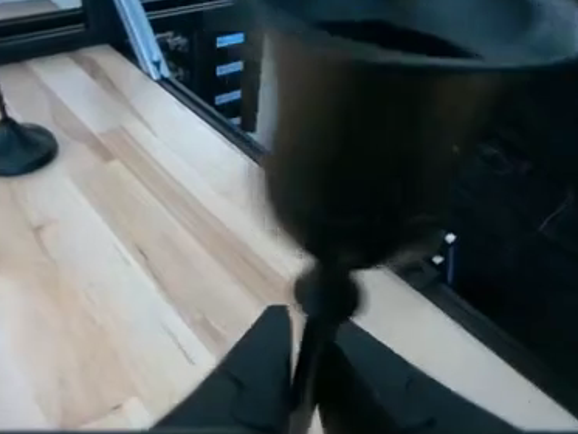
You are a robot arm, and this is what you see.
Q1. Camera distance of the spot at pixel <140, 182>? Tell me briefly.
A1. Roughly 15.6 inches.

Q2. Camera distance of the spot at pixel <504, 225>? Tell me briefly.
A2. Roughly 24.7 inches.

Q3. Camera distance of the spot at pixel <59, 306>? Tell me briefly.
A3. Roughly 11.6 inches.

Q4. Camera distance of the spot at pixel <222, 68>? Tell me briefly.
A4. Roughly 27.5 inches.

Q5. Camera distance of the spot at pixel <56, 151>? Tell me briefly.
A5. Roughly 16.2 inches.

Q6. Camera distance of the spot at pixel <464, 312>? Tell me briefly.
A6. Roughly 13.0 inches.

Q7. Not the pixel distance, the real one: how far is the spot at pixel <147, 47> from the spot at pixel <140, 182>? Tell me briefly.
A7. Approximately 8.3 inches.

